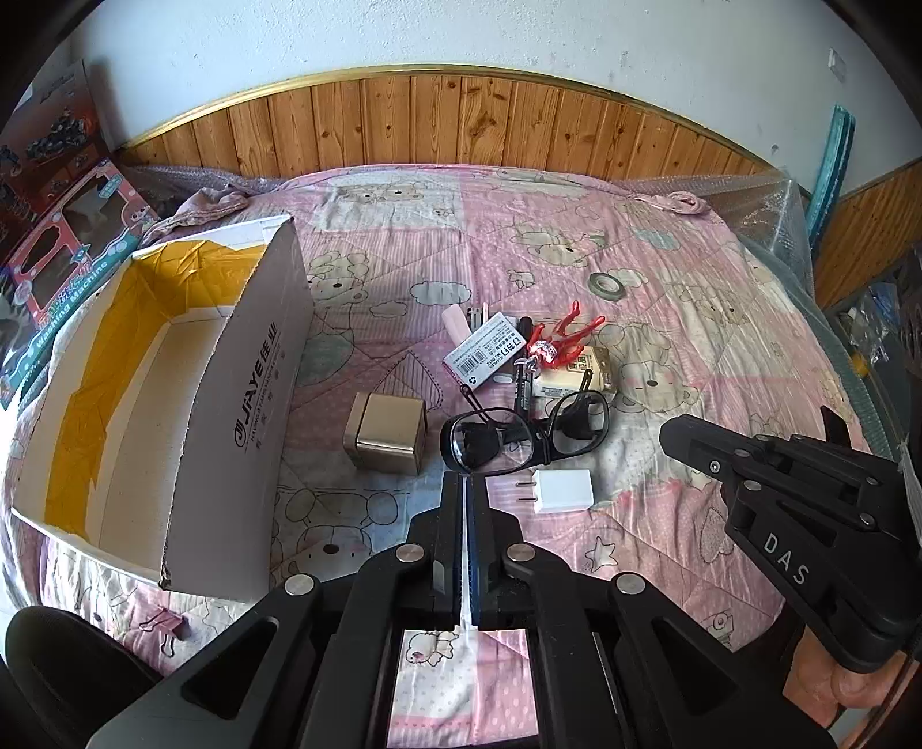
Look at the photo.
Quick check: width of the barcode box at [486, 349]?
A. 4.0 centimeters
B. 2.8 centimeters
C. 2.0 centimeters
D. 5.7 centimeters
A.
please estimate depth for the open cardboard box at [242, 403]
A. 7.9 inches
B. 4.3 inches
A.
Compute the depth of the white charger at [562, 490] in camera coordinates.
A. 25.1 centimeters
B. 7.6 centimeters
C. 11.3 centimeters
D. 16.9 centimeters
A.
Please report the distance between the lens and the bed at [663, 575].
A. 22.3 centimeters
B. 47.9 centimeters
A.
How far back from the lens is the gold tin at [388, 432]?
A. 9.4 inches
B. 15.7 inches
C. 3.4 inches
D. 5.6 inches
A.
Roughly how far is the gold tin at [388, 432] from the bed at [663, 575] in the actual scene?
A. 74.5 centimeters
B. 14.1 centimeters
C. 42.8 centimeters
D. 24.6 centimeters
D.
